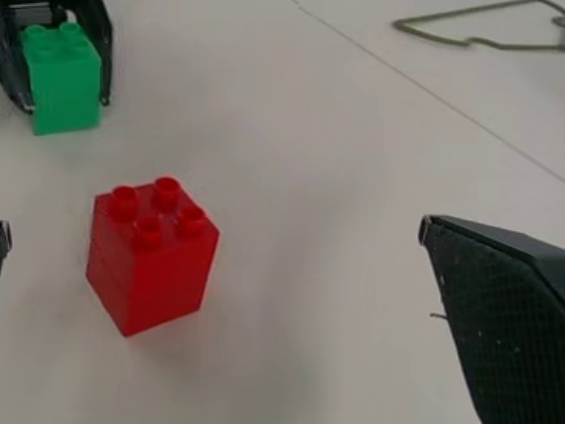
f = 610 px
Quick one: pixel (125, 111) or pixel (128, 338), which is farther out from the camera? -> pixel (125, 111)
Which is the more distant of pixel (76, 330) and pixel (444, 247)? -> pixel (76, 330)
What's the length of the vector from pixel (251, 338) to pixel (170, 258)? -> 0.046 meters
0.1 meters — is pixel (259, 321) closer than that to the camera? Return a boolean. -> false
